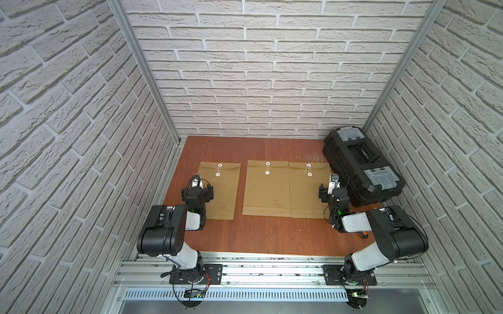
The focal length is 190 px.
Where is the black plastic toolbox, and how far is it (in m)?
(351, 156), 0.939 m
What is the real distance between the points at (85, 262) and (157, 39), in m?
0.882
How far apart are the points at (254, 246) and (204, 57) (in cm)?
88.5
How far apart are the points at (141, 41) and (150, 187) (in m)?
0.677
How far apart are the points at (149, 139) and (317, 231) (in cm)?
93.4
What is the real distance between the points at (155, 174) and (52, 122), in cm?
56.2
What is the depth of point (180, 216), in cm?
50.1
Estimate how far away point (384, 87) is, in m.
0.981
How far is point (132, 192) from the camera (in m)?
0.833
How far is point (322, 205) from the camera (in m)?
0.948
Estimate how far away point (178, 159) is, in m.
1.141
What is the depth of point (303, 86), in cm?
98.8
